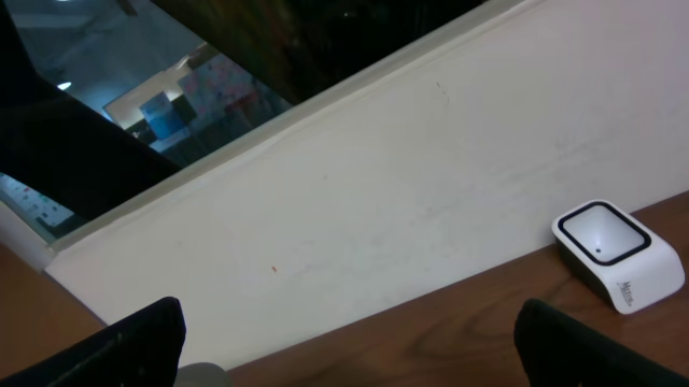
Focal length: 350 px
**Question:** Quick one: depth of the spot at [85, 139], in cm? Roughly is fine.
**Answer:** The range from the camera to the spot at [85, 139] is 54 centimetres.

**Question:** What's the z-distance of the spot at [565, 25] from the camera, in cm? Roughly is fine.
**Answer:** The z-distance from the camera to the spot at [565, 25] is 42 centimetres.

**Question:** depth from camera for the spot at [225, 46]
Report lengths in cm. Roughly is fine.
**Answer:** The z-distance from the camera to the spot at [225, 46] is 48 centimetres.

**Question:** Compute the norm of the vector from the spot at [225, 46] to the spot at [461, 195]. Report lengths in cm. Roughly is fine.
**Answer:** Taking depth into account, the spot at [225, 46] and the spot at [461, 195] are 40 centimetres apart.

